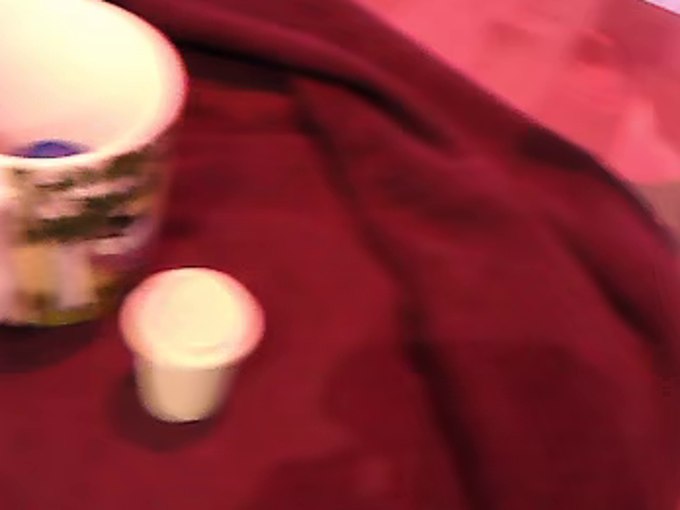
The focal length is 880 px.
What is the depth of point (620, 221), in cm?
36.5
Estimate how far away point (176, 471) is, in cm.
27.2
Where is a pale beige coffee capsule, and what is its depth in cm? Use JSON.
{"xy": [192, 321], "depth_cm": 26.1}
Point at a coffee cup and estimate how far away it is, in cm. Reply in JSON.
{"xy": [28, 102], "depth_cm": 30.6}
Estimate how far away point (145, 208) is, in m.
0.282
